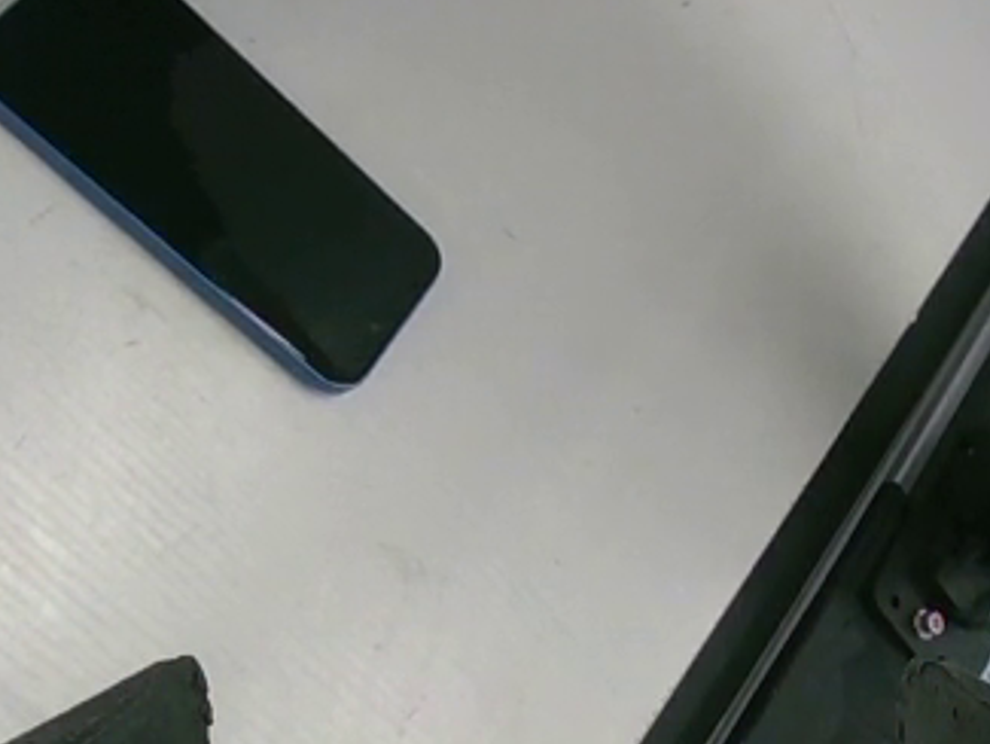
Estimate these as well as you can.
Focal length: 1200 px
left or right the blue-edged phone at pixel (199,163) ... left
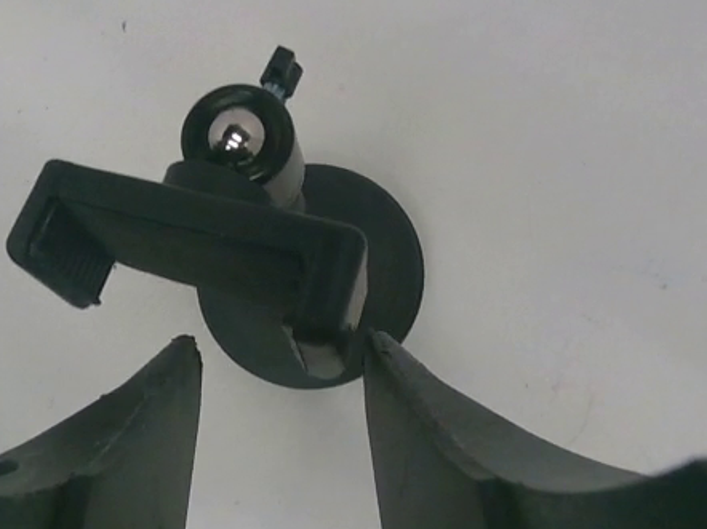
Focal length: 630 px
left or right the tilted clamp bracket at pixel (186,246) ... left
